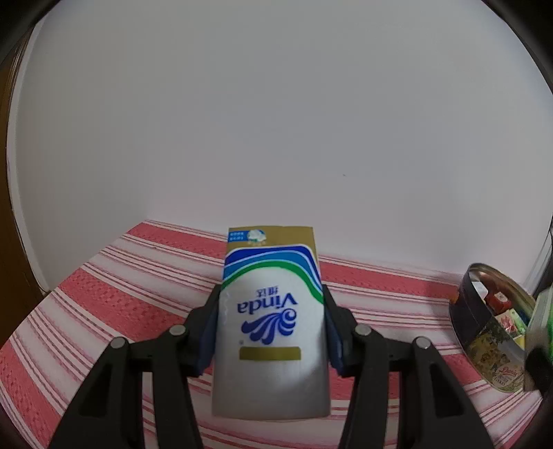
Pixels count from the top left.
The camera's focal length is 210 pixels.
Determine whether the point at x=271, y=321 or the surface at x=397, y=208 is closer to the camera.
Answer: point at x=271, y=321
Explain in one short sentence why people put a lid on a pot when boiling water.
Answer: A lid traps heat, so the water boils faster.
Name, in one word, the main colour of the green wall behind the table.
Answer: White
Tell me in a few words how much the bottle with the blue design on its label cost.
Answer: Can't tell from the photo.
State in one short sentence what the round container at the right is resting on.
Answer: The round container is on the striped cloth.
